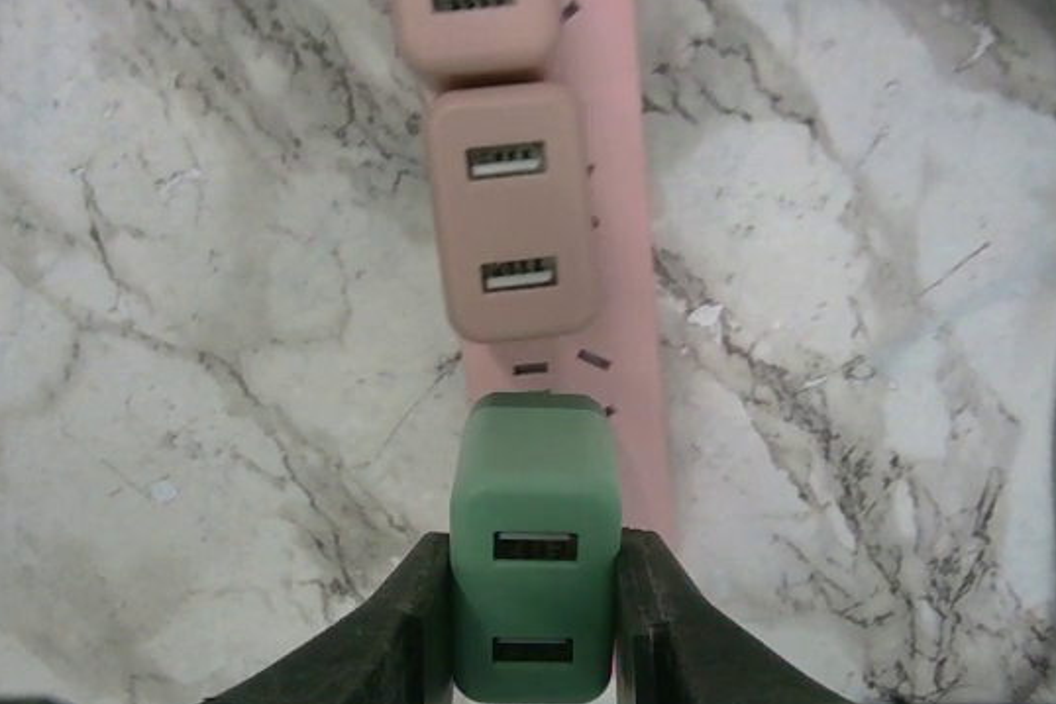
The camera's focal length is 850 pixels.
Query: need width of the plug @ (503, 132)
Result: 0.024 meters
Query: distance camera the plug @ (503, 132)
Result: 0.131 meters
Query: Before I go further, how long is the plug @ (503, 132)?
Result: 0.039 meters
